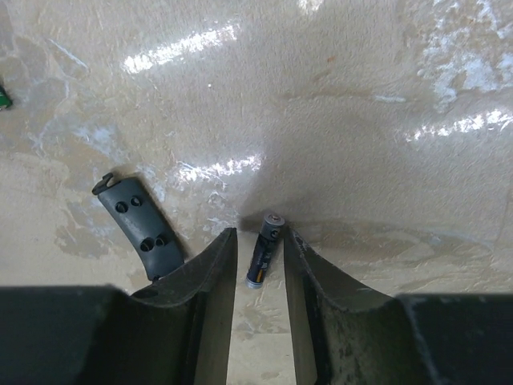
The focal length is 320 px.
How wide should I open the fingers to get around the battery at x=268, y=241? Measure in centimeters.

approximately 1.0 cm

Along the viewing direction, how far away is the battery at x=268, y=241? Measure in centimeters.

approximately 14.9 cm

